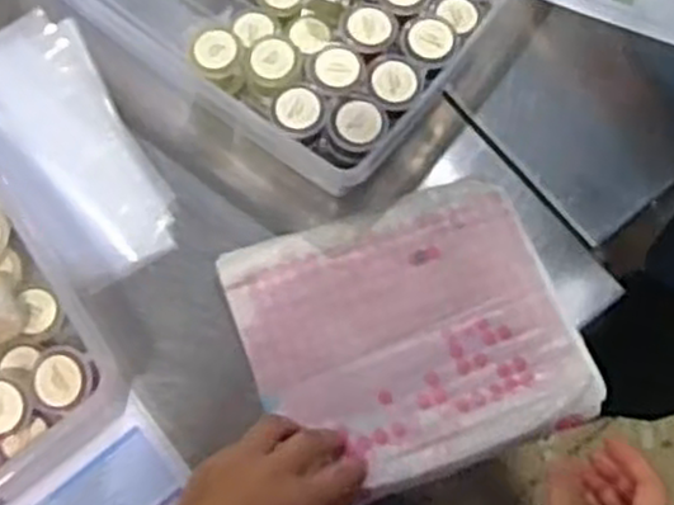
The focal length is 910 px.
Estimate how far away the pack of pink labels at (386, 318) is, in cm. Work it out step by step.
Opposite edges: (257, 394), (555, 291)
Physical size ≈ 20.8 cm
Size in pixels = √((555 - 257)² + (394 - 291)²) = 315 px
Distance from the camera = focal length × physical size / size in pixels = 910 × 20.8 / 315 = 60.1 cm
